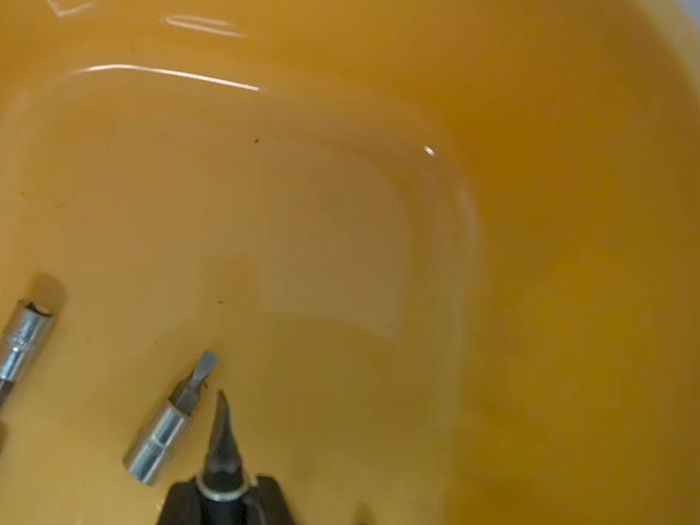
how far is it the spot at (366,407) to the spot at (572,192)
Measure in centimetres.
~6.8 cm

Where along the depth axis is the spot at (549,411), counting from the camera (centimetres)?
Estimated at 11.9 cm.

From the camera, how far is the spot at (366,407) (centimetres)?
The spot at (366,407) sits about 14.0 cm away.

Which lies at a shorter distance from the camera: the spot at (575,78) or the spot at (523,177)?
The spot at (575,78) is in front.

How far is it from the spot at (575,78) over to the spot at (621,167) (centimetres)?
Best guess: 1.7 cm.

